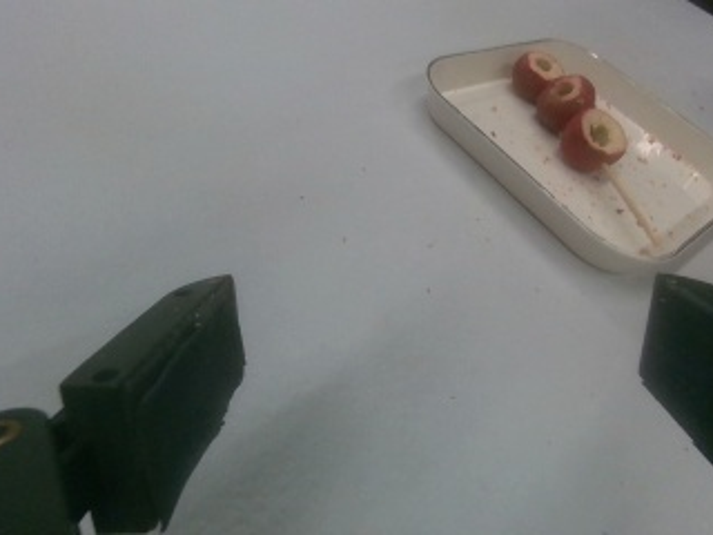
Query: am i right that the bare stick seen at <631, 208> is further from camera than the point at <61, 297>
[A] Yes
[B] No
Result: A
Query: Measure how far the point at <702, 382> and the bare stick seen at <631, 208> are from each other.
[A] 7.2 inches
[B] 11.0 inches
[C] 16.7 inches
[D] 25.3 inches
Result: A
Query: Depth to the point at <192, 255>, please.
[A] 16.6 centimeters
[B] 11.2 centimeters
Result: A
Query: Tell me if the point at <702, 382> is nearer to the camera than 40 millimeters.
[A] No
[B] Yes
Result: A
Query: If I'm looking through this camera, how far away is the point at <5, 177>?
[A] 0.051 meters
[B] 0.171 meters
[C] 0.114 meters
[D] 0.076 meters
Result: B
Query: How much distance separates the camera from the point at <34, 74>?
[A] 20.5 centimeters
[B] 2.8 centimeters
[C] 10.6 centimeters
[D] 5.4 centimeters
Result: A
